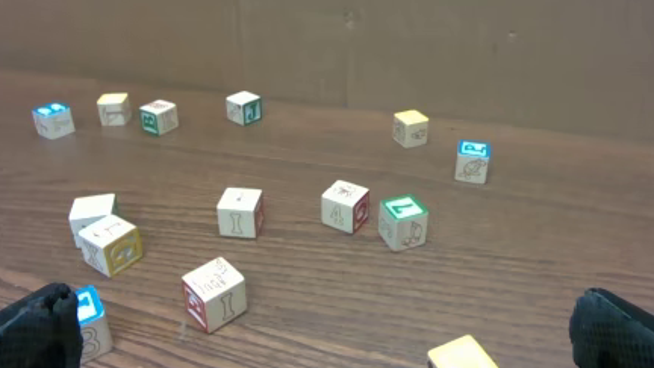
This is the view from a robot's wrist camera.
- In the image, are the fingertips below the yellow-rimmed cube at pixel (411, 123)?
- Yes.
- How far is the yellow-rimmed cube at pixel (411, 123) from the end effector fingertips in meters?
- 0.444 m away.
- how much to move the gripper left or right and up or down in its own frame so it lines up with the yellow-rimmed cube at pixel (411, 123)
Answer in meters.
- It's 0.076 m right and 0.141 m down in the gripper's frame.
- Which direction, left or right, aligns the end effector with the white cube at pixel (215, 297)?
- Should be left.
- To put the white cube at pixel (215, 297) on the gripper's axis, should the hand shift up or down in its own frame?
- For pointing at the white cube at pixel (215, 297), the required vertical shift in the end effector's frame is down.
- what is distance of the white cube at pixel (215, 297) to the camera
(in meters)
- About 0.307 m from the camera.
